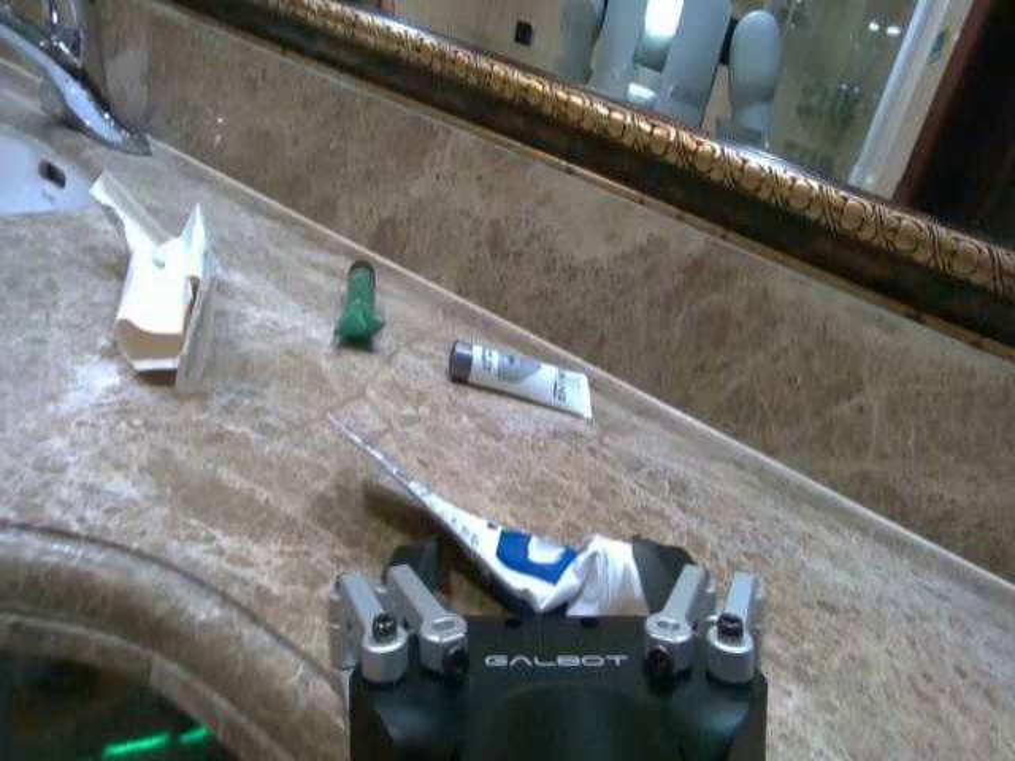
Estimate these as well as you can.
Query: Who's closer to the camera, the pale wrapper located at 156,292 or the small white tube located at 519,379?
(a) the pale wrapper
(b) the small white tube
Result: a
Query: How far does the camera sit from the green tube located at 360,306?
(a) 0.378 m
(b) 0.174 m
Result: a
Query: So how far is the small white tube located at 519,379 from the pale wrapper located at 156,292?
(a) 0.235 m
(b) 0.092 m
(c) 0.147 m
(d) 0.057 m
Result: a
